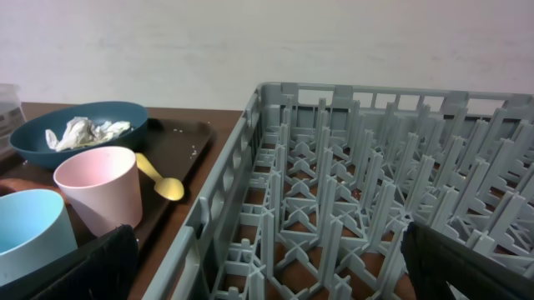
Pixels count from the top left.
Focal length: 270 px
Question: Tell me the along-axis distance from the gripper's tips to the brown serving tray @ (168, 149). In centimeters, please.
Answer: 35.7 centimeters

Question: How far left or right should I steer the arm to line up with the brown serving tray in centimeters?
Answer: 17.1 centimeters to the left

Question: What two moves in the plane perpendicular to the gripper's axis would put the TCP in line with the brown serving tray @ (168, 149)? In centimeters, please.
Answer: 17.1 centimeters to the left, then 12.7 centimeters down

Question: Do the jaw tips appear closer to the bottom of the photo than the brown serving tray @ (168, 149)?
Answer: yes

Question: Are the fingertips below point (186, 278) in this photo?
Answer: no

